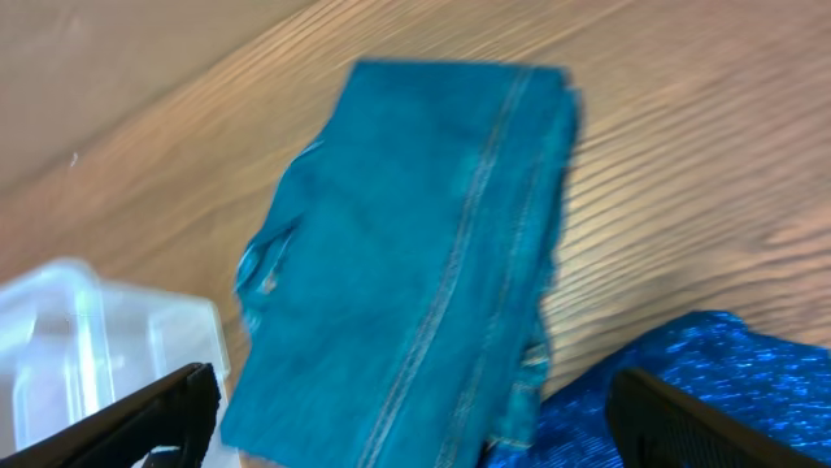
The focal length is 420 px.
How far in the gripper's pointing direction does the blue garment at column 396, row 267 lie beyond the fingertips (metres)? Reply in plain English.

0.184 m ahead.

By how much, and which way, is the blue garment at column 396, row 267 off to the side of the gripper (metres)? Reply in plain English.

0.012 m left or so.

